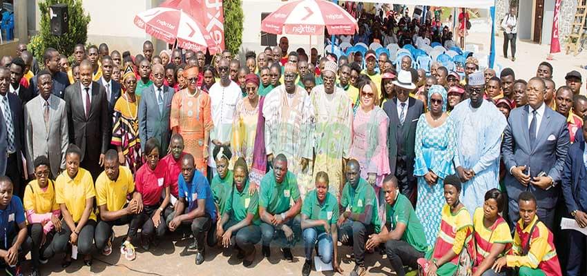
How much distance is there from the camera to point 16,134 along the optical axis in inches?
264

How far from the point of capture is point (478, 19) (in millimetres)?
39125

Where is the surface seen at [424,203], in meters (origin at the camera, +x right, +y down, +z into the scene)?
(1.33, 0.67, 6.50)

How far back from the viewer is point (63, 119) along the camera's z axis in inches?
273

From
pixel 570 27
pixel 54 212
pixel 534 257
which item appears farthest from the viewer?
pixel 570 27

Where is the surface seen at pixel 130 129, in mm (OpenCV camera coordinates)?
(-1898, -101, 7457)

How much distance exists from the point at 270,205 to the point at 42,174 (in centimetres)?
222

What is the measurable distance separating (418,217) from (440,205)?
0.95 feet

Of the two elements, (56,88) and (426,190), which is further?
(56,88)

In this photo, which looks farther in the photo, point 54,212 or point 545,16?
point 545,16

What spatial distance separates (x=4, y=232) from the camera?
577cm

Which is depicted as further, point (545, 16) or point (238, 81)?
point (545, 16)

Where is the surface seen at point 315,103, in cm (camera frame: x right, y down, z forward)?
(25, -38, 699)

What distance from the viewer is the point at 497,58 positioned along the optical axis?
921 inches

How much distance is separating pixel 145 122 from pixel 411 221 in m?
3.28

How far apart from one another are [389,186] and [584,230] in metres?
1.74

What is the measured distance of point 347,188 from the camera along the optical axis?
6.33 m

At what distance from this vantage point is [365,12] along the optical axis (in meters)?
25.0

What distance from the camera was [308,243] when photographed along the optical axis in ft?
20.2

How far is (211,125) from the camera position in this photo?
749 centimetres

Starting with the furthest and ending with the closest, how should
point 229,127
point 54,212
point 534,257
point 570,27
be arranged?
point 570,27 → point 229,127 → point 54,212 → point 534,257

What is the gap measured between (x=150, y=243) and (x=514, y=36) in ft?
58.8

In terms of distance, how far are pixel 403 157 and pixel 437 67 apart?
10.0 ft
